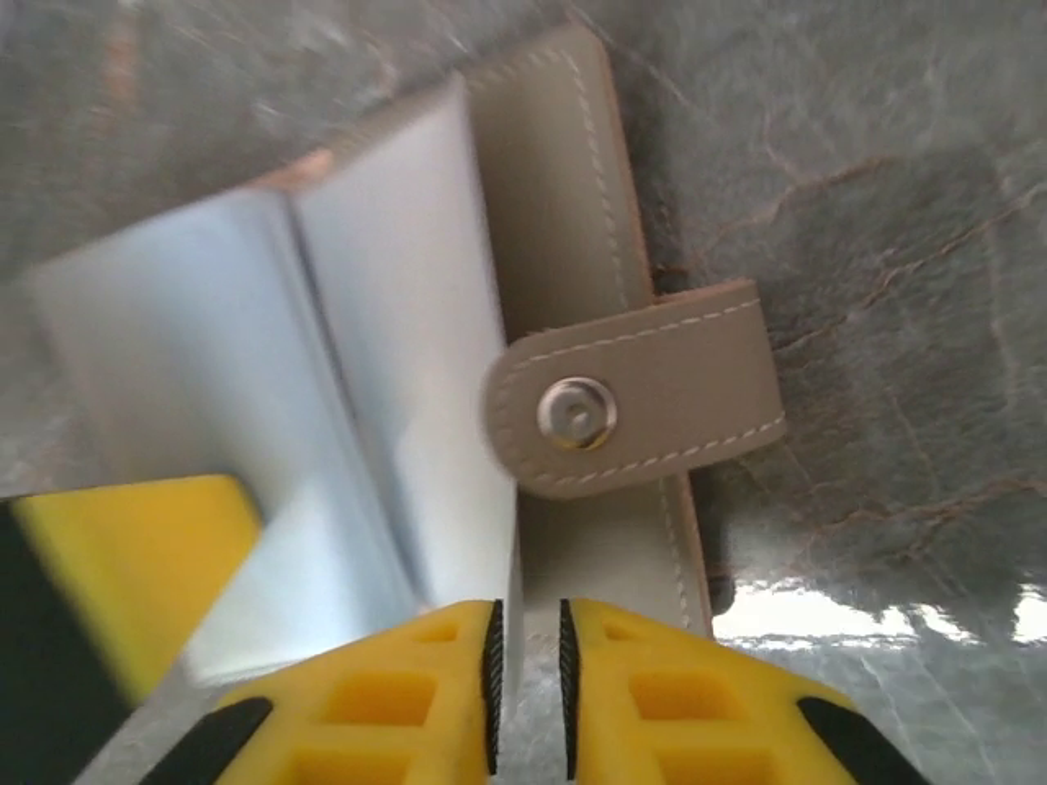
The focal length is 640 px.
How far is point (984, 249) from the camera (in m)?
0.086
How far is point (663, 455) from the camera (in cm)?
8.6
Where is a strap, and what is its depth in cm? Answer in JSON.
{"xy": [673, 393], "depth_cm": 8.5}
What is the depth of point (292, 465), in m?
0.122
